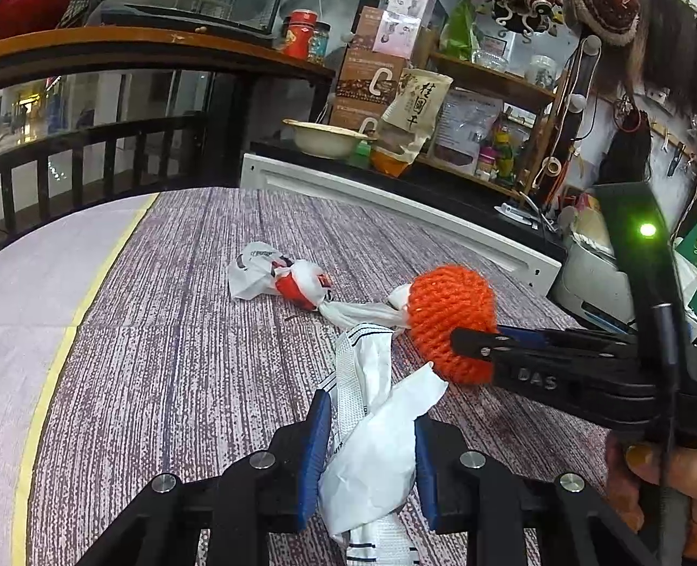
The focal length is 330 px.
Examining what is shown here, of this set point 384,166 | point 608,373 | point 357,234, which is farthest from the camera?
point 384,166

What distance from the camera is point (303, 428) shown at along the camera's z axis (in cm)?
9.5

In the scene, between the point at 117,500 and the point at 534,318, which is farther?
the point at 534,318

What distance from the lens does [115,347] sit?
18.7 cm

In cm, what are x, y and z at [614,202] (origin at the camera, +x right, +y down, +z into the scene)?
(11.0, -3.7, 10.3)

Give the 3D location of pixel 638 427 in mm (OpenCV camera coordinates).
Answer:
(115, 54, 84)

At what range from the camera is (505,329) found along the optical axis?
21.6 centimetres

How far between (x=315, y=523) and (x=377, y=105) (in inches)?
38.51

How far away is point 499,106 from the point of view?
2.303 ft

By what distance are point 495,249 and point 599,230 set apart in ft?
0.85

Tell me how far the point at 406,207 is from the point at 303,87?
75.2 centimetres

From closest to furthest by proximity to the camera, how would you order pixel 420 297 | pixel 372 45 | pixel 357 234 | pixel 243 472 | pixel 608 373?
1. pixel 243 472
2. pixel 608 373
3. pixel 420 297
4. pixel 357 234
5. pixel 372 45

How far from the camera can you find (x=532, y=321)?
1.144ft

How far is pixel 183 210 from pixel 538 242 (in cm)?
64.6

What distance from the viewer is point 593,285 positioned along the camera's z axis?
546 millimetres

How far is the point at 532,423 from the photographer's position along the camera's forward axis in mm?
208

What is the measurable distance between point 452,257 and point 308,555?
418 millimetres

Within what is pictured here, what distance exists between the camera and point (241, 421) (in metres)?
0.17

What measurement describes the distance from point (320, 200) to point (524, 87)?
0.59 m

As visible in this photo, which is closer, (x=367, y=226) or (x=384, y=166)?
(x=367, y=226)

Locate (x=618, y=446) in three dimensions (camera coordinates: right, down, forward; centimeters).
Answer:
(13.9, 8.1, 11.3)

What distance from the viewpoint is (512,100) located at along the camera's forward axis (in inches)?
28.69

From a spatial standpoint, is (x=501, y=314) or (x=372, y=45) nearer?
(x=501, y=314)
